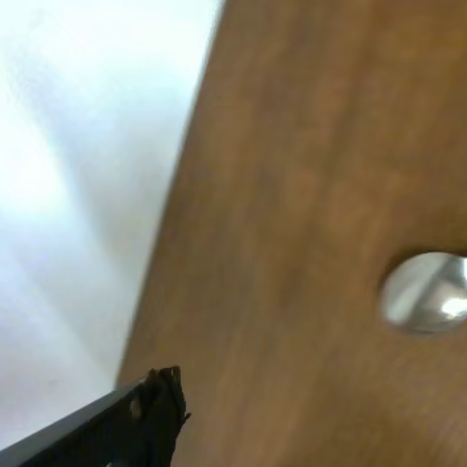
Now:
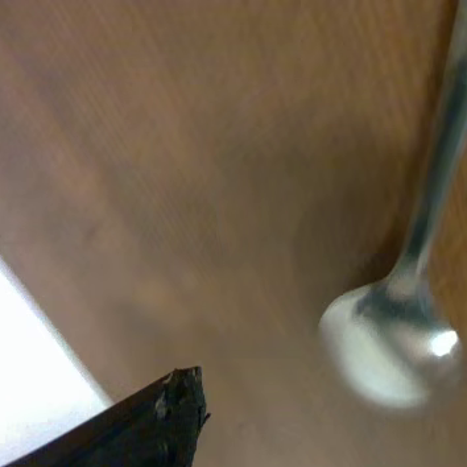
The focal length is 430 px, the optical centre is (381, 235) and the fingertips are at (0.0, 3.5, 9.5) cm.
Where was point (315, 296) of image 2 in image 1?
[411, 247]
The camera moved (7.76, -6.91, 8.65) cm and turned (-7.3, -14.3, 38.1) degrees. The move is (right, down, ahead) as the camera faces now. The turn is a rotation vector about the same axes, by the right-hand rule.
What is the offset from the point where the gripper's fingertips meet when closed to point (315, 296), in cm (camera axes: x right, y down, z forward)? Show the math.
Same point in image 1: (411, 247)
Lens distortion: small
Corrected for the turn = (411, 247) rotated by (7.3, 14.3, -38.1) degrees = (499, 137)
Shift in x = 499 - 315 = 184 px
Pixels from centre = 499 - 381 = 118 px
Depth = (focal length * move right - pixels from centre * move ahead) / shift = (430 * 7.76 - 118 * 8.65) / 184 = (3336.8 - 1020.7) / 184 = 2316.1 / 184 = 12.6 cm
Right of the camera = (x - centre x) * depth / focal length = (315 - 381) * 12.6 / 430 = -1.9 cm
Down from the camera = (y - centre y) * depth / focal length = (296 - 235) * 12.6 / 430 = 1.8 cm
Offset = (right, down, depth) - fingertips = (-1.9, 1.8, 12.6) - (0.0, 3.5, 9.5) = (-1.9, -1.7, 3.1) cm
Would closing now pinch that exact spot? no
